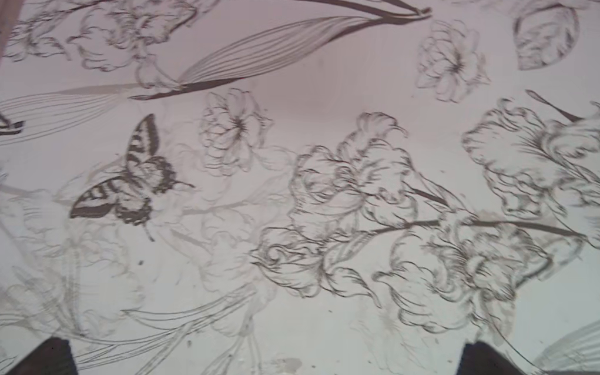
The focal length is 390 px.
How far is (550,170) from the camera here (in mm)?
301

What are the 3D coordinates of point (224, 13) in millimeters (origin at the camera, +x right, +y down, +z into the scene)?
(-64, -135, 310)

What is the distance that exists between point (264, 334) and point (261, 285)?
29 mm

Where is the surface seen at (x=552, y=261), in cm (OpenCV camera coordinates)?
(17.0, 4.5, 29.2)

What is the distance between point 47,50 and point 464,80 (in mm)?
334

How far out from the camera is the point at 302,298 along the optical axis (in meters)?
0.281

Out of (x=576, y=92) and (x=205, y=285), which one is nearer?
(x=205, y=285)

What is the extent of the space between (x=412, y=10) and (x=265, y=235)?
20.6 cm

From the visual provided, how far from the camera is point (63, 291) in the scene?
27.4 cm

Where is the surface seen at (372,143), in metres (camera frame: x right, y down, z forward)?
(0.053, -0.032, 0.299)

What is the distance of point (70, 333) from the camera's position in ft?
0.888

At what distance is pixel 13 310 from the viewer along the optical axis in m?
0.271

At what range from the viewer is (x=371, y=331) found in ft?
0.919

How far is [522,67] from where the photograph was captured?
313 mm

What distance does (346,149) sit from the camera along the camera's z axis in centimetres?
29.8

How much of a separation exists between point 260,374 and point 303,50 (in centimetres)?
22.1

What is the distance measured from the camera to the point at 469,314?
0.285m

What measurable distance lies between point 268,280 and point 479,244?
0.148m

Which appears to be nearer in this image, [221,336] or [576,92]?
[221,336]

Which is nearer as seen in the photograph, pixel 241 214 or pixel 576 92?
pixel 241 214

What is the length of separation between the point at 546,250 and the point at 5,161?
1.302 ft
